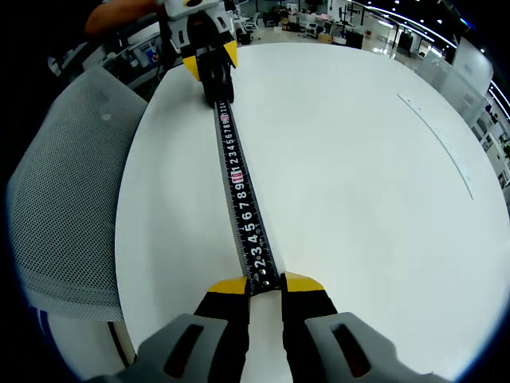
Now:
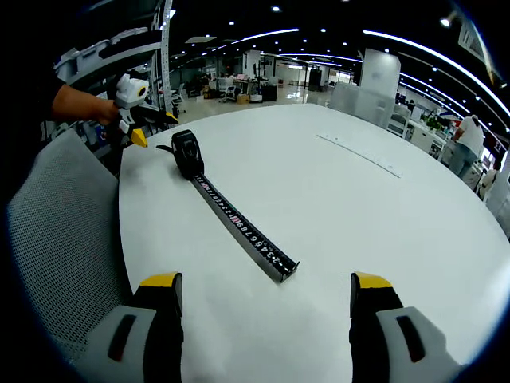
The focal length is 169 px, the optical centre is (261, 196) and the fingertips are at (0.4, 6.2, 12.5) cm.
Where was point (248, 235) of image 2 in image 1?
[241, 207]
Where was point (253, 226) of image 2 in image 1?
[254, 195]
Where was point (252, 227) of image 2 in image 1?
[252, 197]
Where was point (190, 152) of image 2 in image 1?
[213, 73]
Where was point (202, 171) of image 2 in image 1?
[231, 98]
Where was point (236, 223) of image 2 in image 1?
[235, 182]
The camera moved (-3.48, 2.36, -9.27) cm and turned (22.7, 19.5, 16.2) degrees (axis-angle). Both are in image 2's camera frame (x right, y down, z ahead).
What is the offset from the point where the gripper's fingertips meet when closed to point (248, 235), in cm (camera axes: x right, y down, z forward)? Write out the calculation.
Match in image 1: (241, 207)
Lens distortion: small
Without the rotation = (241, 207) rotated by (-22.7, -19.5, -16.2) degrees = (187, 302)
Disparity in y = 302 − 235 = 67 px
Pixels from centre = 302 − 196 = 106 px
Depth = (focal length × move down − pixels from centre × move ahead) / disparity = (169 × 2.36 − 106 × (-9.27)) / 67 = (398.84 − (-982.62)) / 67 = 1381.46 / 67 = 20.6 cm
Right of the camera = (x − centre x) × depth / focal length = (248 − 261) × 20.6 / 169 = -1.6 cm
Down from the camera = (y − centre y) × depth / focal length = (235 − 196) × 20.6 / 169 = 4.8 cm
Offset = (right, down, depth) − fingertips = (-1.6, 4.8, 20.6) − (0.4, 6.2, 12.5) = (-2.0, -1.4, 8.1) cm
Between the fingers? no
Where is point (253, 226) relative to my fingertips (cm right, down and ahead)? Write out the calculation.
Match in image 1: (254, 195)
Lens distortion: small
Without the rotation = (254, 195) rotated by (-22.7, -19.5, -16.2) degrees = (200, 280)
Disparity in y = 280 − 226 = 54 px
Pixels from centre = 280 − 196 = 84 px
Depth = (focal length × move down − pixels from centre × move ahead) / disparity = (169 × 2.36 − 84 × (-9.27)) / 54 = (398.84 − (-778.68)) / 54 = 1177.52 / 54 = 21.8 cm
Right of the camera ≈ -1.2 cm
Down from the camera ≈ 3.8 cm
Offset = (right, down, depth) − fingertips = (-1.2, 3.8, 21.8) − (0.4, 6.2, 12.5) = (-1.6, -2.4, 9.3) cm
Between the fingers? no
